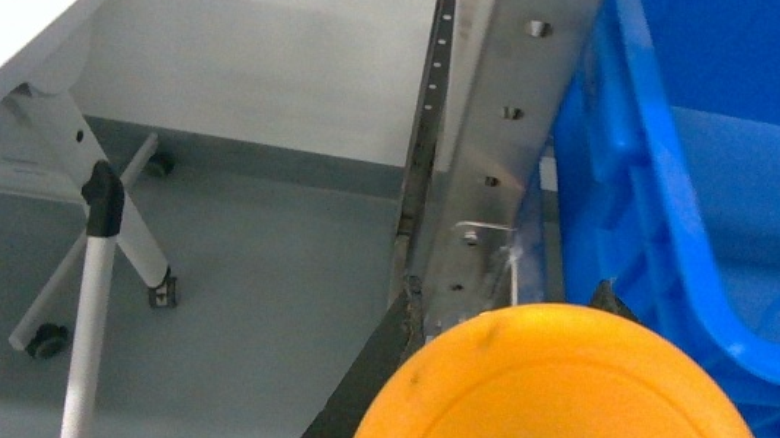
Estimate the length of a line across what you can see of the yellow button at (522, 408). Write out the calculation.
True span ≈ 4.1 cm
Opposite edges: (368, 408), (736, 408)
Apparent span = 736 − 368 = 368 px
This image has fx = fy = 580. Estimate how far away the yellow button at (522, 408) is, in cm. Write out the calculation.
Distance from the camera = focal length × true span ÷ apparent span = 580 × 4.1 ÷ 368 = 6.5 cm
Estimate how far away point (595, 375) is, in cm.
6.5
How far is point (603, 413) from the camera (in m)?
0.063
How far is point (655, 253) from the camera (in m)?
0.230
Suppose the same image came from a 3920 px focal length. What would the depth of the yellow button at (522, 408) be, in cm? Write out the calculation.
Distance from the camera = focal length × true span ÷ apparent span = 3920 × 4.1 ÷ 368 = 43.7 cm
